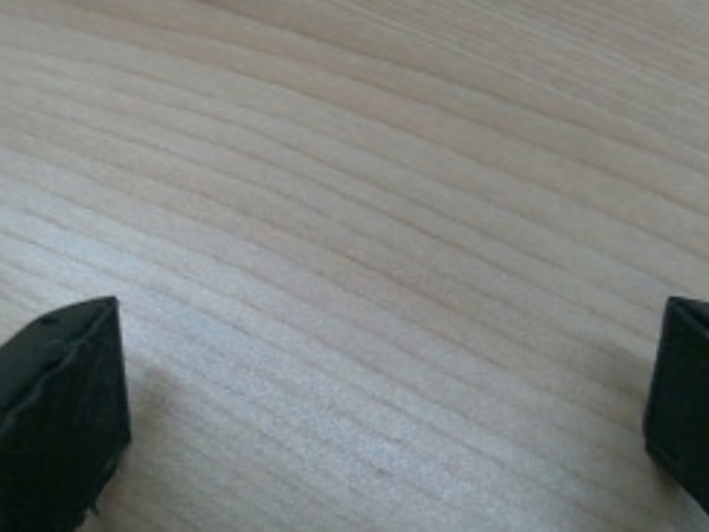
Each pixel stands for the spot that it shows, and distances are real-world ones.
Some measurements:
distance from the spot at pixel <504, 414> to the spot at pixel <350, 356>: 1.0 in
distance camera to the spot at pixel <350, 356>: 4.1 in
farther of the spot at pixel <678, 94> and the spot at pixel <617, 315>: the spot at pixel <678, 94>
